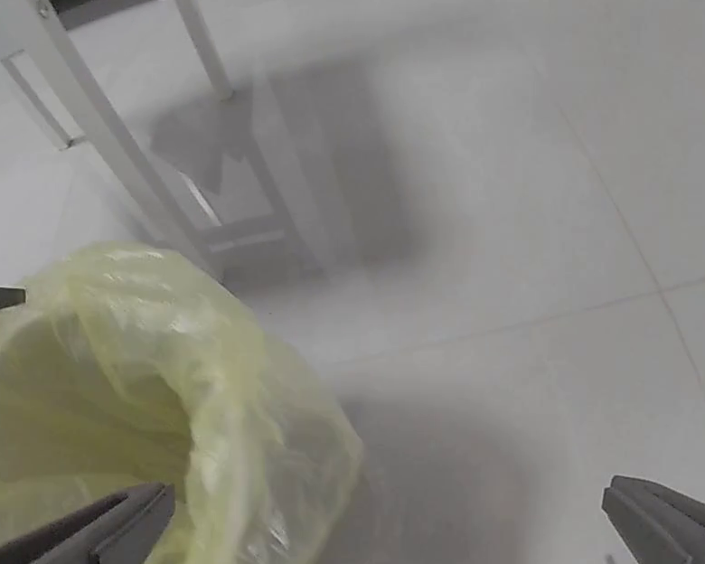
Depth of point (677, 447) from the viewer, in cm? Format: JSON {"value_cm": 38.6}
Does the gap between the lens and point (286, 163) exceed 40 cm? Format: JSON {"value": true}
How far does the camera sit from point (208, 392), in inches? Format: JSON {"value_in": 8.6}
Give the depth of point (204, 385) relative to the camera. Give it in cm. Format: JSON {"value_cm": 22.3}
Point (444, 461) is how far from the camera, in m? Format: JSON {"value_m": 0.429}
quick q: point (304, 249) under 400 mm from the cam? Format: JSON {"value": false}
